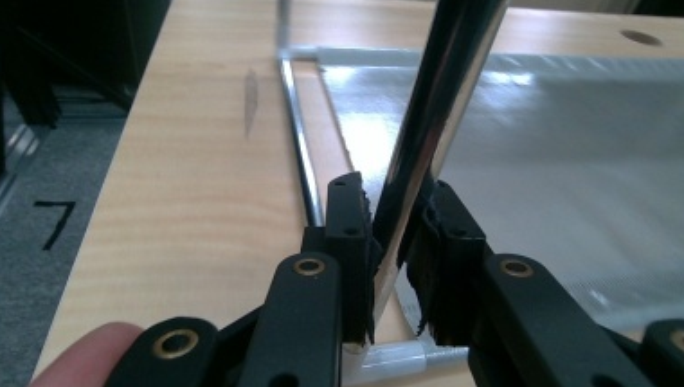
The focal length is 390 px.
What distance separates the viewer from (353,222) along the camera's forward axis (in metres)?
0.085

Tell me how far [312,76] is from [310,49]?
5.1 cm

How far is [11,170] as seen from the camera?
104.5 cm

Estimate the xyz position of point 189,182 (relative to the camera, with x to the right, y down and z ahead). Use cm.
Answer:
(-8.0, -0.6, 20.8)

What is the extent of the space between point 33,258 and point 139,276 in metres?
0.944

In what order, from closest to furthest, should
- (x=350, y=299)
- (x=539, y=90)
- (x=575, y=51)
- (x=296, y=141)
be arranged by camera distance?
(x=350, y=299), (x=296, y=141), (x=539, y=90), (x=575, y=51)

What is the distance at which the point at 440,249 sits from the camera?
0.079m

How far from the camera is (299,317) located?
0.199ft

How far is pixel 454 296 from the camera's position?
82 mm

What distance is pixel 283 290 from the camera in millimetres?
67

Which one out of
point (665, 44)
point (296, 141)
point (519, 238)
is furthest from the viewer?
point (665, 44)

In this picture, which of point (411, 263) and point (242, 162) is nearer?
point (411, 263)

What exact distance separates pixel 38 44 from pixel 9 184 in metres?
0.392

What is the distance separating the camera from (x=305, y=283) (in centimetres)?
6.9

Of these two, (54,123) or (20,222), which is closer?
(20,222)

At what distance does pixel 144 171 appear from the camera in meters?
0.209

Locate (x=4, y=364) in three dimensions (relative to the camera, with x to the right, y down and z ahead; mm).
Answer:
(-614, 311, 708)

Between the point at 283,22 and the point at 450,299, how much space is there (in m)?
0.344

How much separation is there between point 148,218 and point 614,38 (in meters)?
0.546

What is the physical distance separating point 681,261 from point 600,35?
375 mm

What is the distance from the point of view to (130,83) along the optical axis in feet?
4.123

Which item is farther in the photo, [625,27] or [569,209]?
[625,27]

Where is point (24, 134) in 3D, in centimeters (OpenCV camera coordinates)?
(-91.7, -17.1, 113.4)
